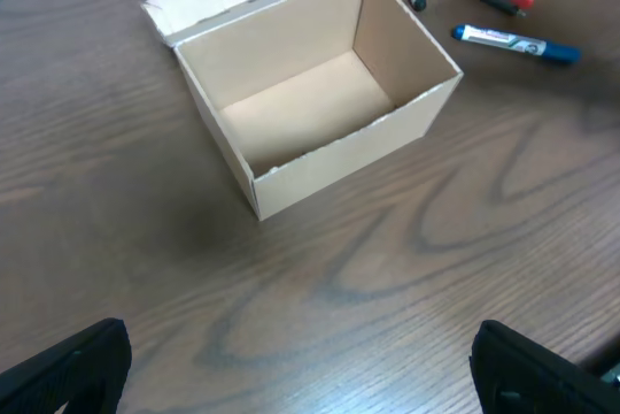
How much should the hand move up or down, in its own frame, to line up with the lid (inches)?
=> 3 inches up
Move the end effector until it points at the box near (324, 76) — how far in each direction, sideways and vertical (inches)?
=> 1 inch to the right and 1 inch up
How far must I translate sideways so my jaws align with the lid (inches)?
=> 5 inches to the left
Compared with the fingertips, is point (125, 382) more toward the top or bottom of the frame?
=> bottom
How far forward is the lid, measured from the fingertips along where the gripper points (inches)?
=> approximately 15 inches
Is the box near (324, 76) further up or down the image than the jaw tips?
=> up
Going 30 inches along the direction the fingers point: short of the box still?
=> nope
